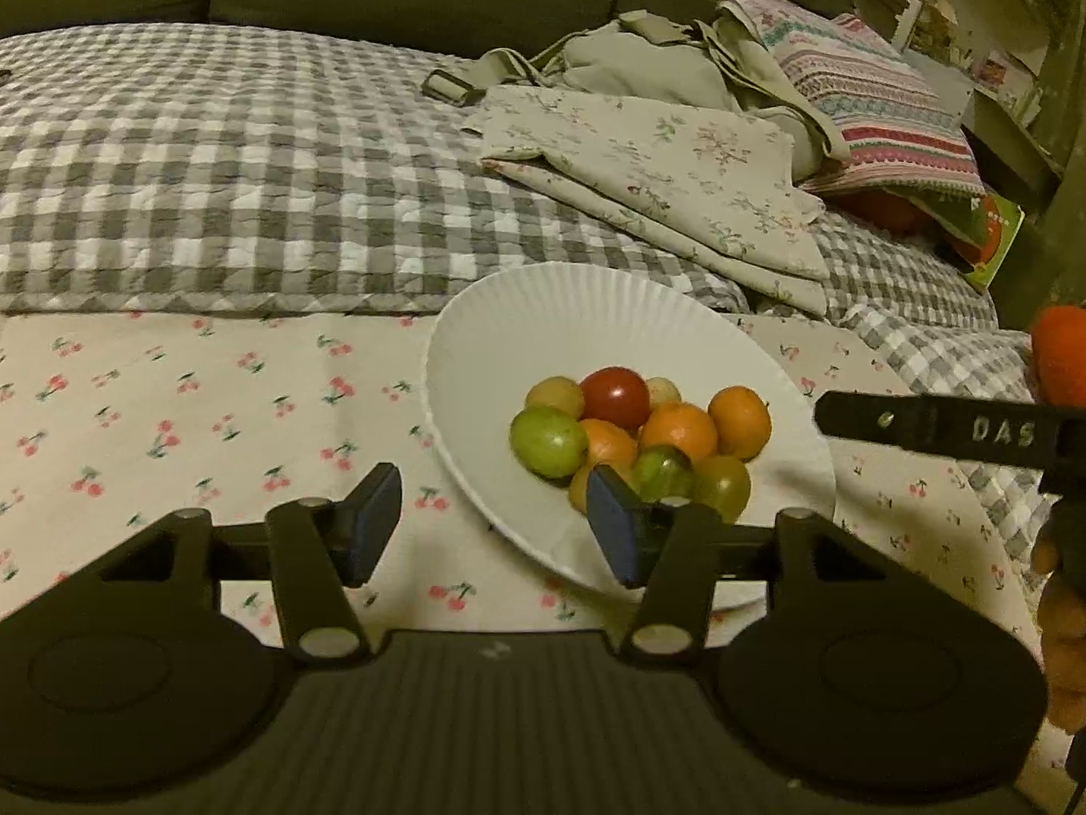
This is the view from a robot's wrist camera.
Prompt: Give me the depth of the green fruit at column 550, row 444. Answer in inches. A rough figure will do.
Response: 9in

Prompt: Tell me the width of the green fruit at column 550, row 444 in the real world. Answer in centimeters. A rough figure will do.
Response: 3cm

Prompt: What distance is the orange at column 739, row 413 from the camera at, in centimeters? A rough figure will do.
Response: 26cm

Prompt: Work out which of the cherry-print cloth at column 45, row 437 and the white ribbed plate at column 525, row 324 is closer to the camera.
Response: The cherry-print cloth

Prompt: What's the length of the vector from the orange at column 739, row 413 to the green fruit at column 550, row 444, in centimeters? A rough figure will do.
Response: 10cm

